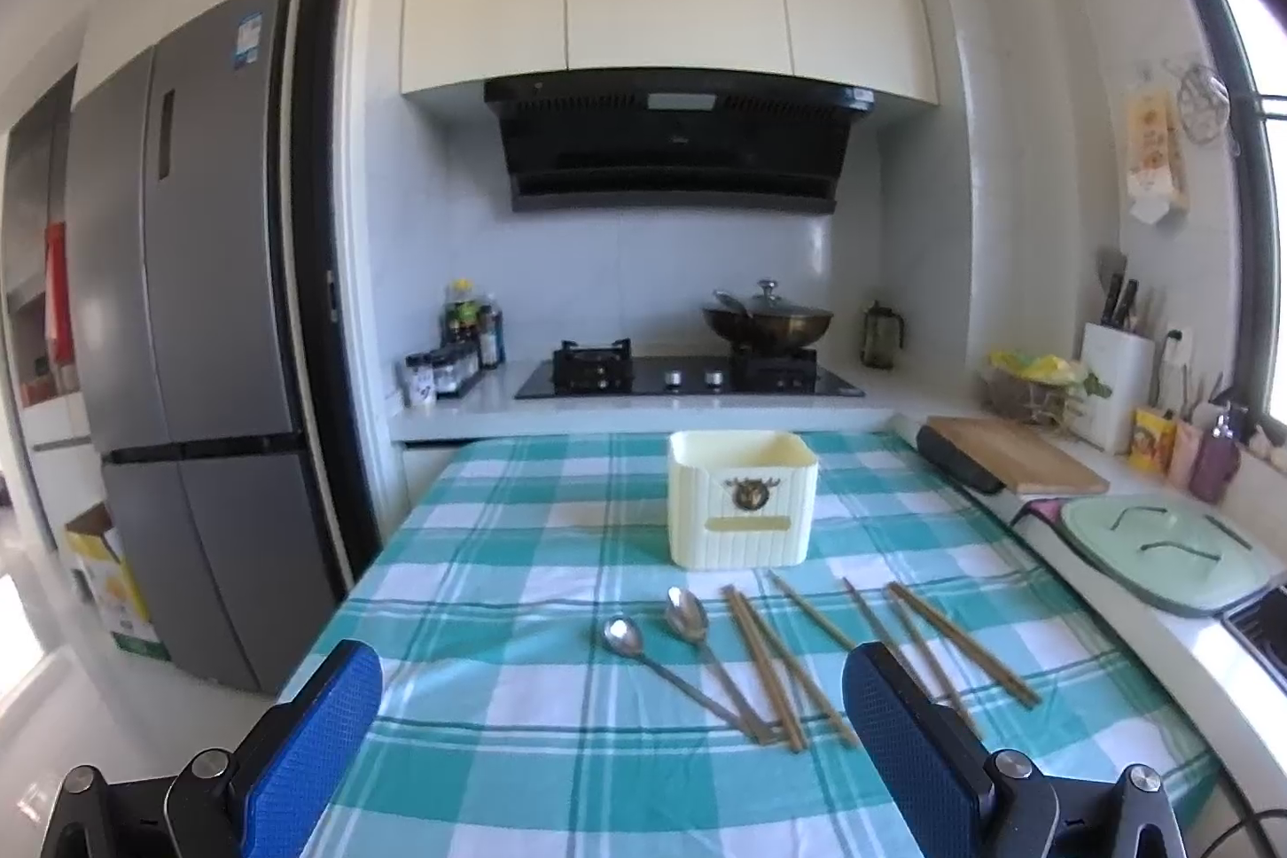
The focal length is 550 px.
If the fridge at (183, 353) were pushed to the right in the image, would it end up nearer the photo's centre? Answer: yes
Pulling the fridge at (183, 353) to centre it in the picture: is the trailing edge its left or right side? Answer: left
